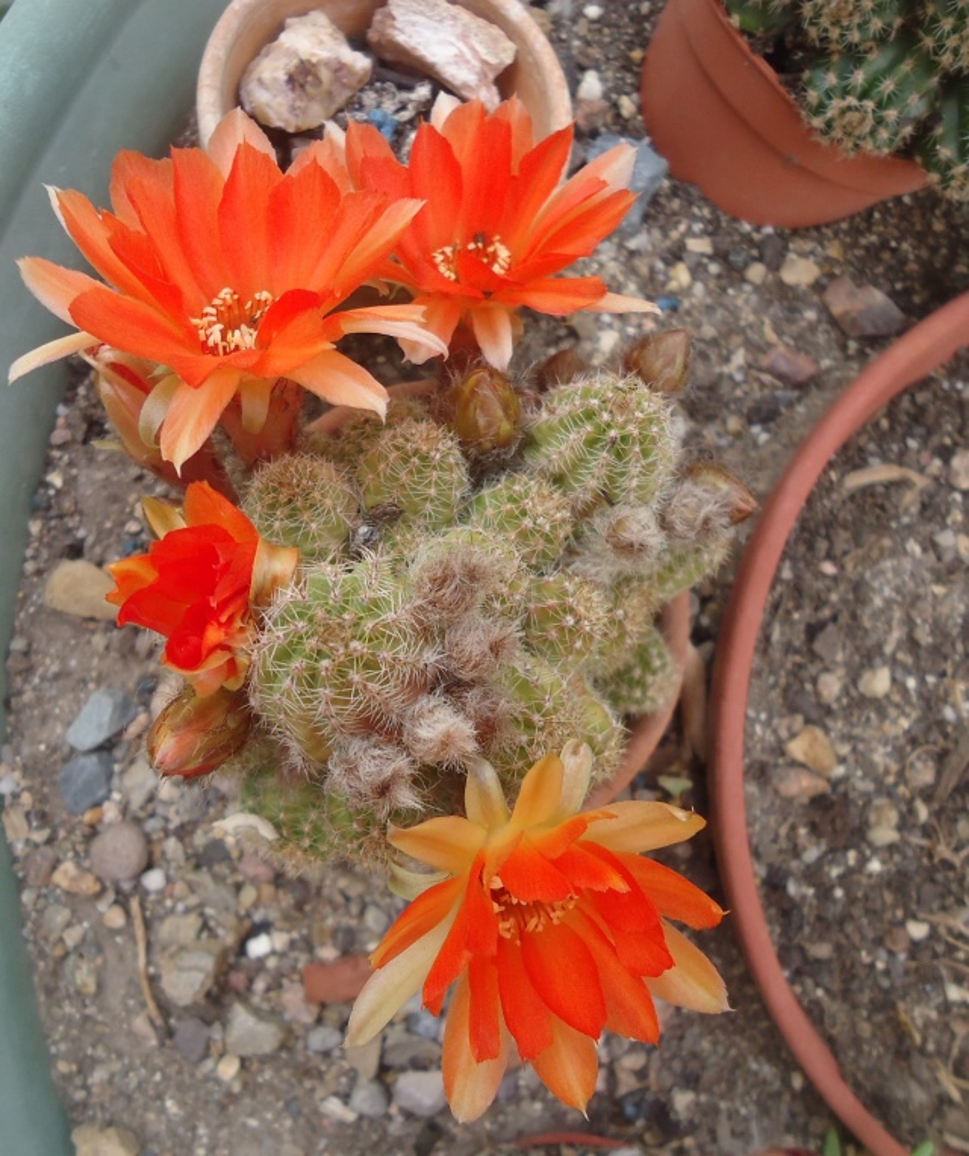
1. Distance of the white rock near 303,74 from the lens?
33.1 centimetres
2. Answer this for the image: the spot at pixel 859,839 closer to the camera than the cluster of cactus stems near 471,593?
Nope
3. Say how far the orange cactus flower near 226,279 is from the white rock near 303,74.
9.5 centimetres
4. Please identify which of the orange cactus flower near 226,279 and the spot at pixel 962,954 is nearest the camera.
The orange cactus flower near 226,279
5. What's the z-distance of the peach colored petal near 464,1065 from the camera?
24.6 centimetres
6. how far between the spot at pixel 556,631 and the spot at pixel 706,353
12.6 centimetres
